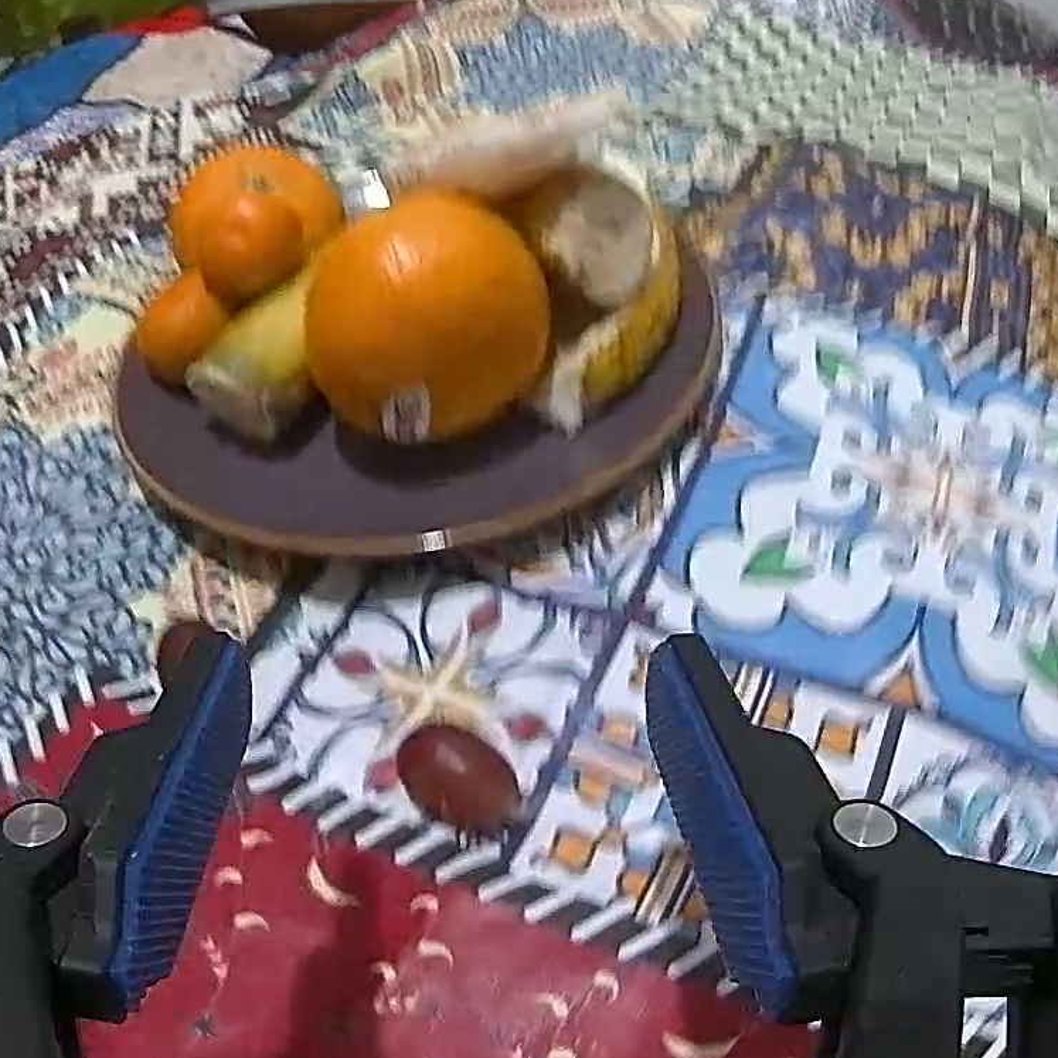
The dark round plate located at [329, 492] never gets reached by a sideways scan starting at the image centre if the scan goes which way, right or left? right
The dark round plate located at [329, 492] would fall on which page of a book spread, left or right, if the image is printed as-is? left
